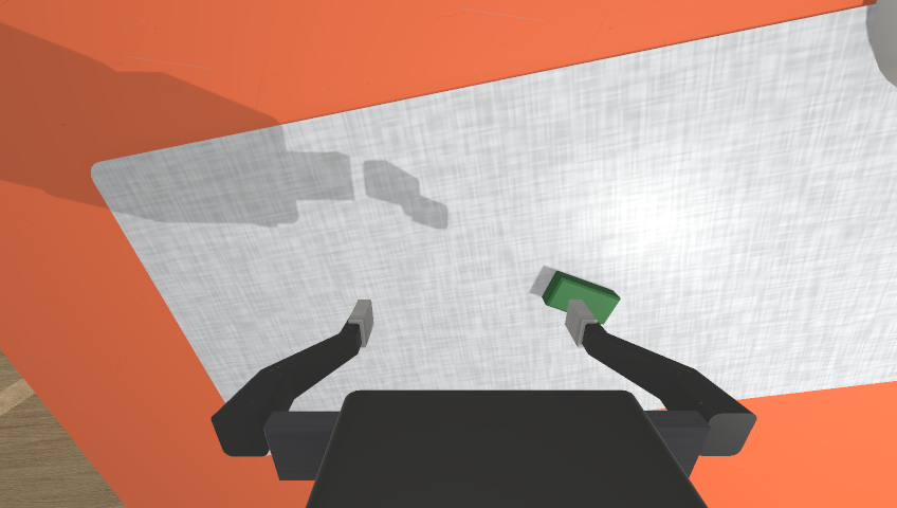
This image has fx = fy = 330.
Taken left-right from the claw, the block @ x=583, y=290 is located 8 cm to the right.
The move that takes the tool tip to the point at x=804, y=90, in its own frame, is 18 cm to the right, 9 cm up and 7 cm forward.
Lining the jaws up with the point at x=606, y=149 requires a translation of 8 cm to the right and 6 cm up.
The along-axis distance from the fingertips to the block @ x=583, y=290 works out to 6 cm.
